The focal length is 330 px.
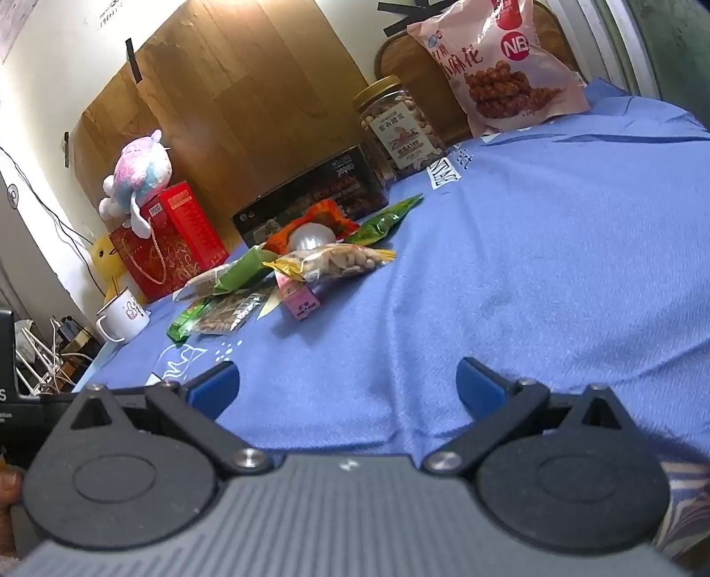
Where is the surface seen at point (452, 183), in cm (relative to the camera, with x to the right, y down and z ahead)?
(11.2, -10.7, 32.4)

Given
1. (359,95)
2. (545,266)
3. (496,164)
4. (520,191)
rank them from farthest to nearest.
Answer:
(359,95)
(496,164)
(520,191)
(545,266)

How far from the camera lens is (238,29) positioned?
45.2 cm

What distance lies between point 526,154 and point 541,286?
0.687ft

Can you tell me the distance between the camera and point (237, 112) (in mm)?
550

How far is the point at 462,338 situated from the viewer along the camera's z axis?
0.158 metres

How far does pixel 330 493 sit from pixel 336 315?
19.1cm

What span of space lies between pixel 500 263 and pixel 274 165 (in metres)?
0.531

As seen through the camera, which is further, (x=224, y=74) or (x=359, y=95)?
(x=224, y=74)

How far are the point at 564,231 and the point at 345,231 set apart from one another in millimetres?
216

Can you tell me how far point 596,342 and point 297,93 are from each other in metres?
0.591

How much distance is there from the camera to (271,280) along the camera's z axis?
374 millimetres

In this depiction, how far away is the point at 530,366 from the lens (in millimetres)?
122

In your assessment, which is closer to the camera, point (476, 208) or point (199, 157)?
point (476, 208)

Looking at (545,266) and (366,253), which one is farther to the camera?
(366,253)

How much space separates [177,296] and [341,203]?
380 mm

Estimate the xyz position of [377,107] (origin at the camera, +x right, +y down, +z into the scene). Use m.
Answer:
(0.047, -0.266, 0.444)

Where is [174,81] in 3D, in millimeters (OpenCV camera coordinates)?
(-352, -416, 517)

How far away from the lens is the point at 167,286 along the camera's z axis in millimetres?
630

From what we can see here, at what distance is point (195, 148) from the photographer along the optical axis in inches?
23.53

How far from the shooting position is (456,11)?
1.097 feet

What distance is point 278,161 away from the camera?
603 mm

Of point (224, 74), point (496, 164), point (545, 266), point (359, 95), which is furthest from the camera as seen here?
point (224, 74)
